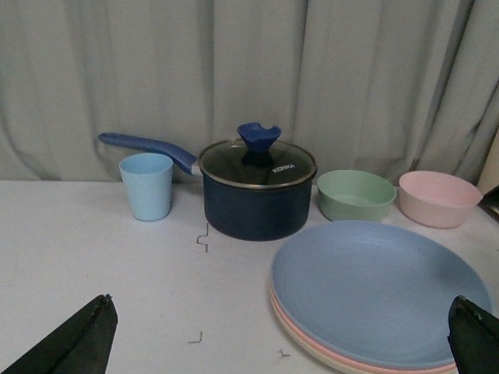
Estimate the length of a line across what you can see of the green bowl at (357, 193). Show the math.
True size ~ 11.2 cm
Opposite edges: (318, 195), (394, 196)
Size in the image = sqrt((394 - 318)**2 + (196 - 195)**2) = 76 px
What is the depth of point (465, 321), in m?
0.094
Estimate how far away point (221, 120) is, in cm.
62.6
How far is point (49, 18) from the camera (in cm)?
54.1
